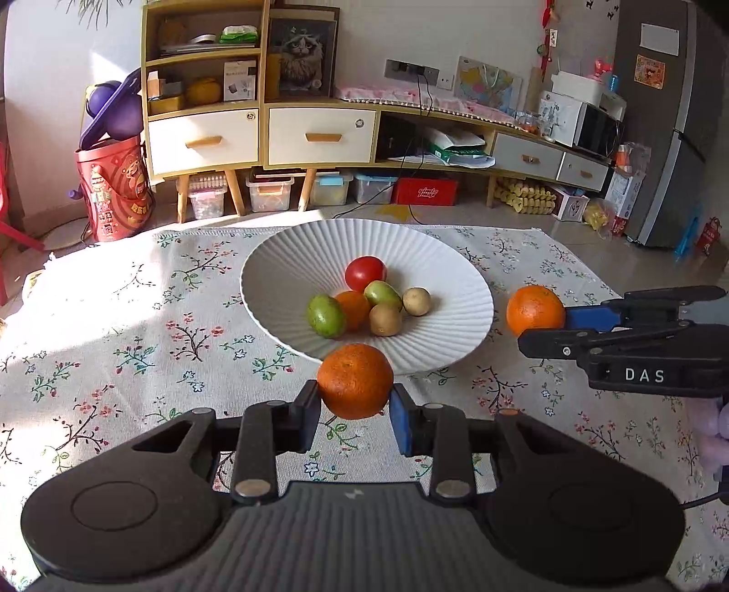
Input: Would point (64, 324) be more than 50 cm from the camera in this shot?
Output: No
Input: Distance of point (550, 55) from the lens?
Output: Roughly 118 cm from the viewpoint.
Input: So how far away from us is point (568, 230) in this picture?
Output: It's 149 cm away.
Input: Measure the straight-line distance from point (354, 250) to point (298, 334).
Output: Roughly 14 cm in a straight line.
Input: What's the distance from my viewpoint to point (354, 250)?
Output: I'd estimate 34 cm.
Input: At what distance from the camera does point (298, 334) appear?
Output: 23 cm or so.
